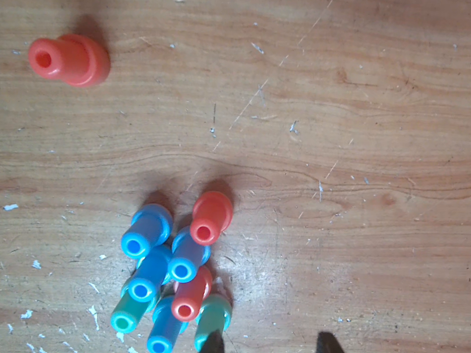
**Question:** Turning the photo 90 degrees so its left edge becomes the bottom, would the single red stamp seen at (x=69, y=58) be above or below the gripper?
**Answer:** below

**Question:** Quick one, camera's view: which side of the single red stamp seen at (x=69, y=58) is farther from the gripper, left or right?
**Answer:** left

